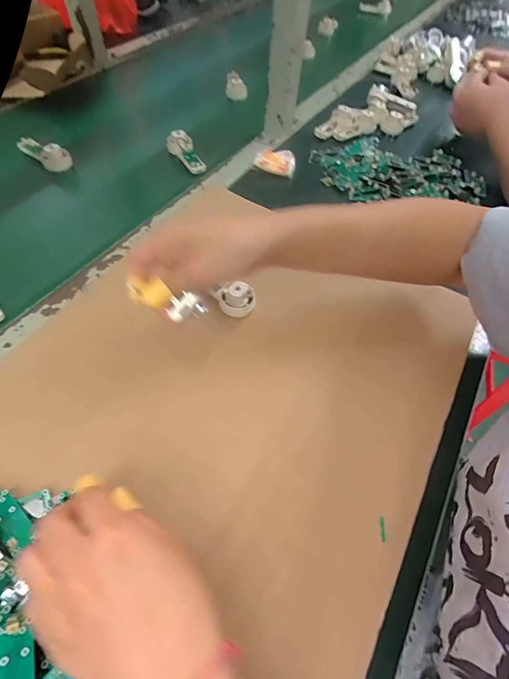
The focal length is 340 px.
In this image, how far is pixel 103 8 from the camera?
0.788m

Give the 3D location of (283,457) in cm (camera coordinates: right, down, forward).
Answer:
(3.0, 12.1, 35.1)

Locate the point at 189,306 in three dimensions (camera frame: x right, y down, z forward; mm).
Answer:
(-47, -24, 249)

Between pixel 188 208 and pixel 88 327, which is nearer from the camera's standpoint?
pixel 88 327

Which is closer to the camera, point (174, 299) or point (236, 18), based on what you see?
point (174, 299)

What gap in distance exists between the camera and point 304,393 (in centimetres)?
37.8

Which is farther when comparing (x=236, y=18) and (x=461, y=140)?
(x=236, y=18)

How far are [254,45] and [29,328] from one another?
4.072 ft

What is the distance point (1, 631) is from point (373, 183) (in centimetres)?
61.9

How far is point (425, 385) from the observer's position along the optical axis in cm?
37.9

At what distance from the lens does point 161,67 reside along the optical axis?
48.59 inches

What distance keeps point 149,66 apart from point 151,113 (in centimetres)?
16.7

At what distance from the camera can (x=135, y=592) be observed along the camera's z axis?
173 mm

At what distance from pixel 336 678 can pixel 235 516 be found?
13.4 cm

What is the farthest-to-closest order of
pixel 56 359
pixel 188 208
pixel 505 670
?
pixel 188 208, pixel 56 359, pixel 505 670

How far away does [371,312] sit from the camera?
414 millimetres

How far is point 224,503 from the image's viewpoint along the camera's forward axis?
0.329m

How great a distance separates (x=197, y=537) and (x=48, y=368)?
0.696 feet

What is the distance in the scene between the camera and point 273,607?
0.279 metres

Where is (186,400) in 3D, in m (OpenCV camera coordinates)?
(-0.071, 0.064, 0.357)

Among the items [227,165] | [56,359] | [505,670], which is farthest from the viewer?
[227,165]

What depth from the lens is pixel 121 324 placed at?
35.4 centimetres

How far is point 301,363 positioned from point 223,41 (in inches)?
51.97
